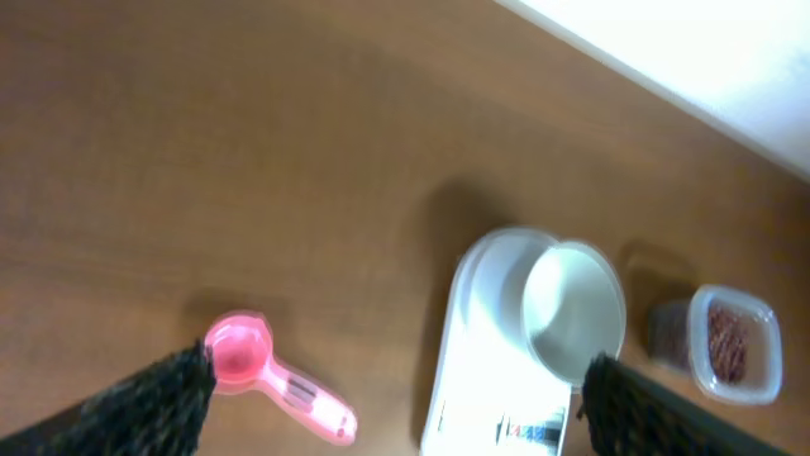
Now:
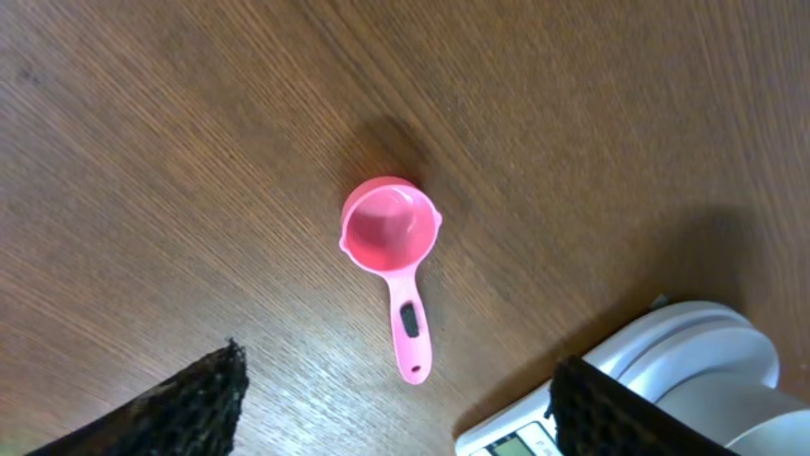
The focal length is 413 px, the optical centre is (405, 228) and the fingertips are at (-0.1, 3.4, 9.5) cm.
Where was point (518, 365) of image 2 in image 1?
[411, 367]
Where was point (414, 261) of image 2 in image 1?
[268, 355]
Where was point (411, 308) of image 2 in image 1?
[294, 384]
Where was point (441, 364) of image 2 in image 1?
[358, 406]
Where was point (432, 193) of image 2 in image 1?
[258, 305]
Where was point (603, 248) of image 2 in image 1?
[391, 259]
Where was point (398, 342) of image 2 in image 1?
[307, 423]
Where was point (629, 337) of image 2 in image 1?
[453, 295]
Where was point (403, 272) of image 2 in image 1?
[268, 367]
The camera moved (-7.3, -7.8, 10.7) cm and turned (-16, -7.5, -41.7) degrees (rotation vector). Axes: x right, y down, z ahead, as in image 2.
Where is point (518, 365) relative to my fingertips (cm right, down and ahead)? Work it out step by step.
Same point in image 1: (411, 367)
Lens distortion: small
Corrected for the turn = (411, 367) rotated by (16, 7.5, 41.7) degrees = (409, 245)
Disparity in y = 245 - 365 = -120 px
Pixels from centre = 245 - 228 = 17 px
Depth = (focal length · move down - pixels from centre · move ahead) / disparity = (413 · (-7.8) - 17 · 10.7) / (-120) = (-3221.4 - 181.9) / (-120) = -3403.3 / (-120) = 28.4 cm
Right of the camera = (x - centre x) · depth / focal length = (518 - 405) · 28.4 / 413 = 7.8 cm
Down from the camera = (y - centre y) · depth / focal length = (365 - 228) · 28.4 / 413 = 9.4 cm
From the fingertips = (right, down, depth) - fingertips = (7.8, 9.4, 28.4) - (-0.1, 3.4, 9.5) = (7.9, 6.0, 18.9) cm
Would the fingertips close on that exact spot? no
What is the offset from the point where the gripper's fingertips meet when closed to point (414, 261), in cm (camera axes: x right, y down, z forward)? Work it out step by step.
Same point in image 1: (268, 355)
Lens distortion: small
Corrected for the turn = (268, 355) rotated by (16, 7.5, 41.7) degrees = (316, 146)
Disparity in y = 146 - 261 = -115 px
Pixels from centre = 146 - 228 = -82 px
Depth = (focal length · move down - pixels from centre · move ahead) / disparity = (413 · (-7.8) - (-82) · 10.7) / (-115) = (-3221.4 - (-877.4)) / (-115) = -2344 / (-115) = 20.4 cm
Right of the camera = (x - centre x) · depth / focal length = (414 - 405) · 20.4 / 413 = 0.4 cm
Down from the camera = (y - centre y) · depth / focal length = (261 - 228) · 20.4 / 413 = 1.6 cm
From the fingertips = (right, down, depth) - fingertips = (0.4, 1.6, 20.4) - (-0.1, 3.4, 9.5) = (0.5, -1.8, 10.9) cm
Would the fingertips close on that exact spot? no
